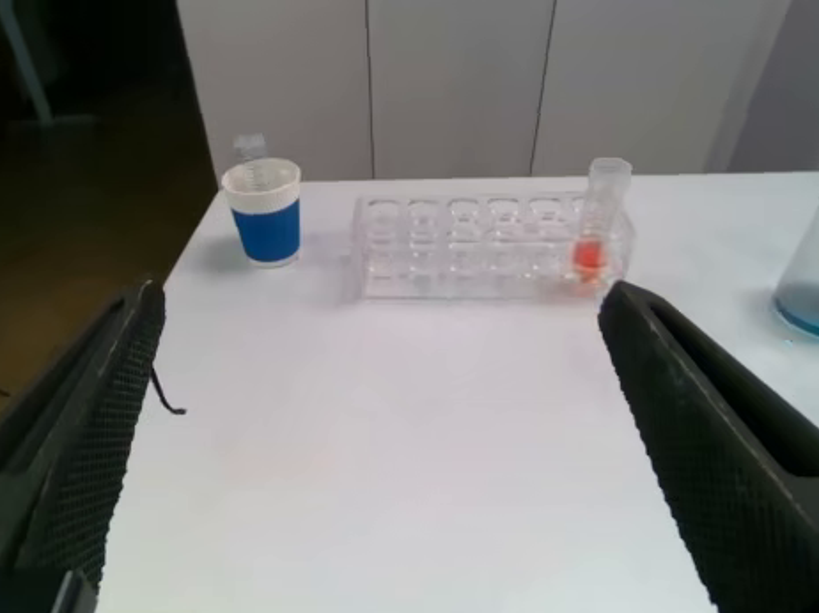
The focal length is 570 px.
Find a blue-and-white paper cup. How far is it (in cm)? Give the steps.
Position in the image: (261, 179)
Endpoints: (261, 160), (261, 266)
Span in the image = 266 - 160 = 106 px
Actual span ≈ 10.7 cm
Distance = focal length · actual span / span in the image = 570 · 10.7 / 106 = 57.5 cm
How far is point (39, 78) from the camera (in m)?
3.10
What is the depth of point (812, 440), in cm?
7.7
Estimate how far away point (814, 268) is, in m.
0.43
